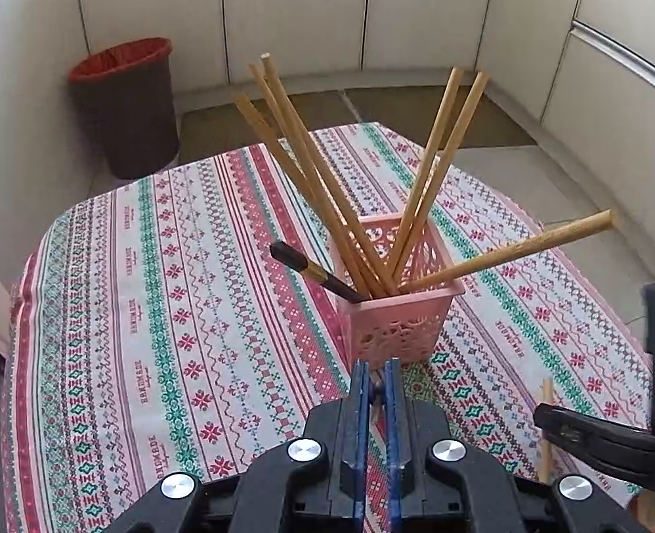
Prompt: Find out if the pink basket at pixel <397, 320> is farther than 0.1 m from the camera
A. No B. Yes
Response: B. Yes

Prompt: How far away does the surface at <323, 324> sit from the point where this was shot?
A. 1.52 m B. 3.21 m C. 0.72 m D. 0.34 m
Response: D. 0.34 m

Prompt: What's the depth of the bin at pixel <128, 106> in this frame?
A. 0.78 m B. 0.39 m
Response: A. 0.78 m

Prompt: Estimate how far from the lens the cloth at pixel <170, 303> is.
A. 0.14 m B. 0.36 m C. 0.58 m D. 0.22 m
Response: B. 0.36 m

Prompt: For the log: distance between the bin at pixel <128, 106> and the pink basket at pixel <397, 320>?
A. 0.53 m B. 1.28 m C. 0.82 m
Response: C. 0.82 m

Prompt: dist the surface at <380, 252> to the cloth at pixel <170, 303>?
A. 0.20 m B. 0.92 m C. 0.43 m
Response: A. 0.20 m

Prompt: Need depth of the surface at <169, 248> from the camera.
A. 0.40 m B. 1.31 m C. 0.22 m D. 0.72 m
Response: A. 0.40 m

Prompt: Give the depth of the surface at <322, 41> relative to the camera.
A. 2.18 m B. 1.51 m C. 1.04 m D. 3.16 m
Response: C. 1.04 m

